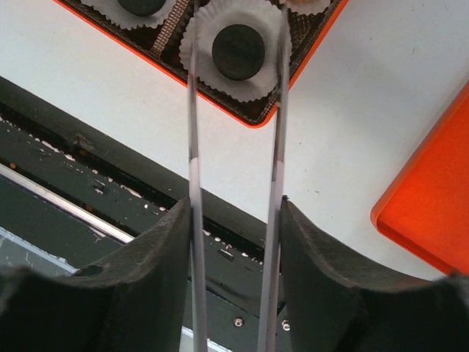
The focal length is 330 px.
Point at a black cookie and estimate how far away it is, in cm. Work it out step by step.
Position in the image: (237, 51)
Edge pixels: (238, 24), (238, 81)
Size in the image = 81 - 24 = 57 px
Real size ~ 4.8 cm
Depth = focal length * real size / size in the image = 330 * 4.8 / 57 = 27.8 cm
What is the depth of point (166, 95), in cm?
31.8
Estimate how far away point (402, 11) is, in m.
0.280
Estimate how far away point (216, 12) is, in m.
0.276
